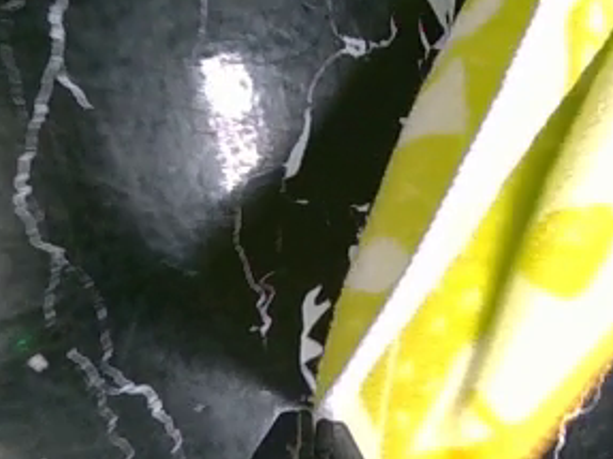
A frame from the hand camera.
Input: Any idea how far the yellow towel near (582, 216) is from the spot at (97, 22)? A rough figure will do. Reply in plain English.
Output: It's about 131 mm.
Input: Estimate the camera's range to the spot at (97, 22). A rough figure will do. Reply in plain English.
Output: Looks like 214 mm.
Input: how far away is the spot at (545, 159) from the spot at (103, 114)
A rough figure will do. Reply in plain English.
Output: About 112 mm apart.
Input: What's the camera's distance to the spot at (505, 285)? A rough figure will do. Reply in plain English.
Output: The spot at (505, 285) sits about 215 mm away.
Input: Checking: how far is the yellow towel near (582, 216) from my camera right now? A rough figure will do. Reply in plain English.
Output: Close to 213 mm.
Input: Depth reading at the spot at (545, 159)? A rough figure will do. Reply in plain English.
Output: 208 mm or so.
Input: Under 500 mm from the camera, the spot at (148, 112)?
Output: Yes
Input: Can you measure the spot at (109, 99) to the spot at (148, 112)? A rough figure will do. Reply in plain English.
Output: About 10 mm, straight-line.
